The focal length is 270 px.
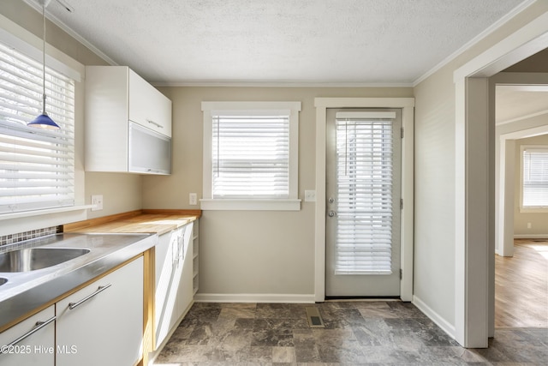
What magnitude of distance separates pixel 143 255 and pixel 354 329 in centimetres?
186

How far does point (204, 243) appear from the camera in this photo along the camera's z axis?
2932 millimetres

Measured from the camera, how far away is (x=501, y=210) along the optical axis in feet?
16.7

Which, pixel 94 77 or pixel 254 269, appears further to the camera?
pixel 254 269

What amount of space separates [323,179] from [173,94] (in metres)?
1.87

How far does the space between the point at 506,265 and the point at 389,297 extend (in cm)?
282

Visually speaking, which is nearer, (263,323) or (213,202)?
(263,323)

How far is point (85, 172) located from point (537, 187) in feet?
27.7

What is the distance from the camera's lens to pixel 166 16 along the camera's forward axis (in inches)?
69.5

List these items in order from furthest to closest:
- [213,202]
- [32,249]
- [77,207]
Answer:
[213,202] > [77,207] > [32,249]

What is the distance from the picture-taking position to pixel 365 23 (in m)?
1.82

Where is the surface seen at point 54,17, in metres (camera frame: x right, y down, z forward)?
(-1.45, -1.09, 1.79)

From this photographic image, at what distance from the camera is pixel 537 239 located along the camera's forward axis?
20.2 feet

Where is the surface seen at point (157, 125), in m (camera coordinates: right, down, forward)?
(-1.09, -0.54, 2.55)

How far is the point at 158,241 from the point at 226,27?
1562mm

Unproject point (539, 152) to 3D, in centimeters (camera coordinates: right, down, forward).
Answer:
(600, -70, 612)

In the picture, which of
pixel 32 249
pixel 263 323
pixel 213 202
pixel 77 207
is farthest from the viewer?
pixel 213 202

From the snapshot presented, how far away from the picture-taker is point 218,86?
2.94 metres

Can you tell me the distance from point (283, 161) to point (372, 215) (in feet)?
3.72

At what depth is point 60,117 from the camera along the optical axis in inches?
72.9

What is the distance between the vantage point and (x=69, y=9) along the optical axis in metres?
1.70

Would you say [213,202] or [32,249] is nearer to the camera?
[32,249]

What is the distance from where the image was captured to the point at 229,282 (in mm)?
2939
